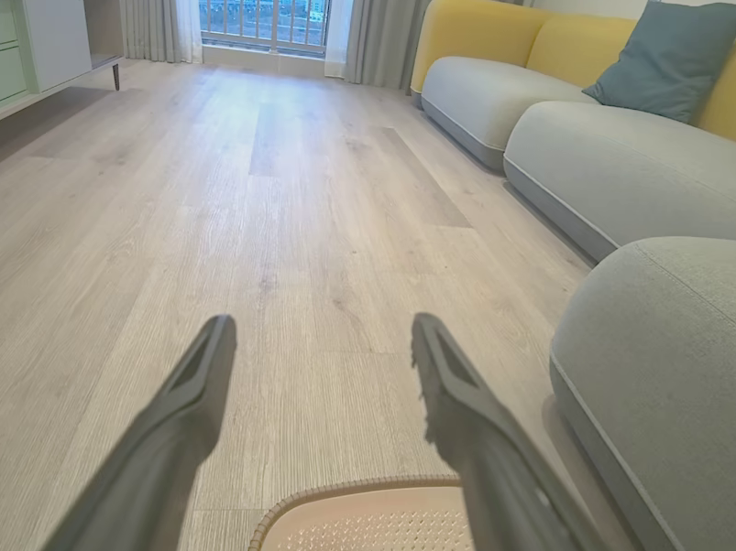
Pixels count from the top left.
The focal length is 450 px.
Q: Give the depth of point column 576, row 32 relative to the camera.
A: Around 234.8 cm.
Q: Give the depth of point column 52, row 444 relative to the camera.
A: Around 58.3 cm.
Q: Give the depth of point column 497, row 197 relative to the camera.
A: Around 172.4 cm.
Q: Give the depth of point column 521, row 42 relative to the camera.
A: Around 273.4 cm.
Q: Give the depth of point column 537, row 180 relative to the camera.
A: Around 159.4 cm.
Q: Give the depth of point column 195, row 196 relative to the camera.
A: Around 131.9 cm.
